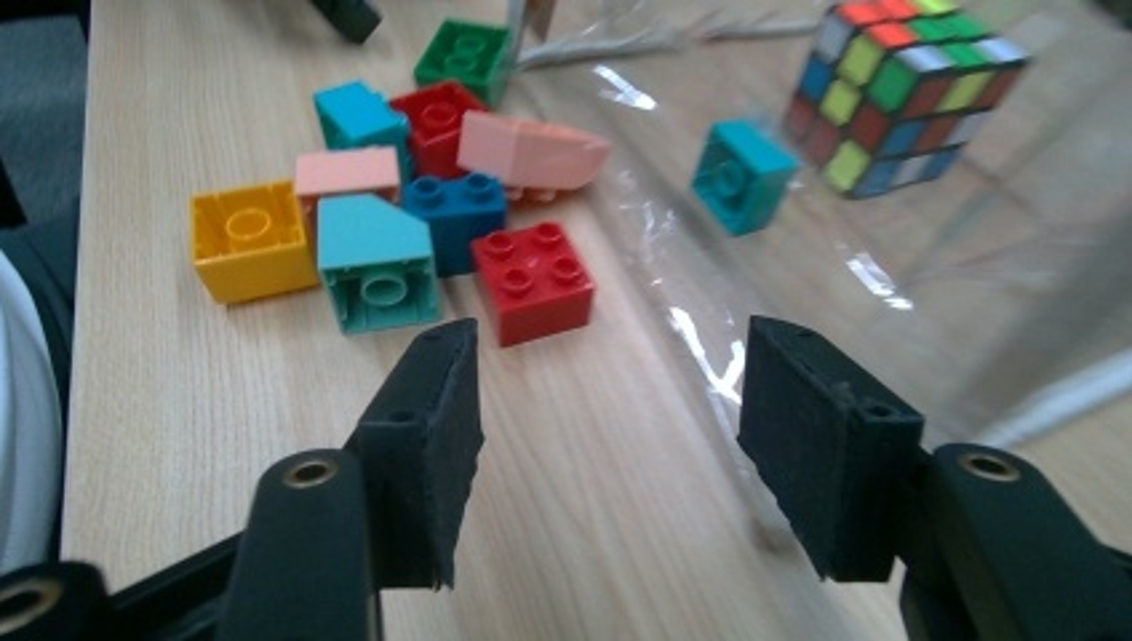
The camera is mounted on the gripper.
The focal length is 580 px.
Tell me the move, in the camera's own directions (left/right, up/down, forward/back), that brings the red block @ (532, 279) to where the dark blue block @ (460, 206) is.
Answer: left by 23 mm, up by 23 mm, forward by 7 mm
In the image, should the red block @ (532, 279) move up or down to reach the pink block @ (535, 153)?
Answer: up
is a 20 mm opening between the fingers too small for the teal block @ (375, 241)? (Y/N)
Answer: Y
Is the pink block @ (535, 153) narrow enough for gripper fingers that max out at 10 mm? (Y/N)
Answer: N
What is the camera-frame offset (left/right, up/down, forward/back) of the red block @ (532, 279) relative to the teal block @ (375, 241)?
Answer: right by 45 mm, down by 10 mm, forward by 9 mm
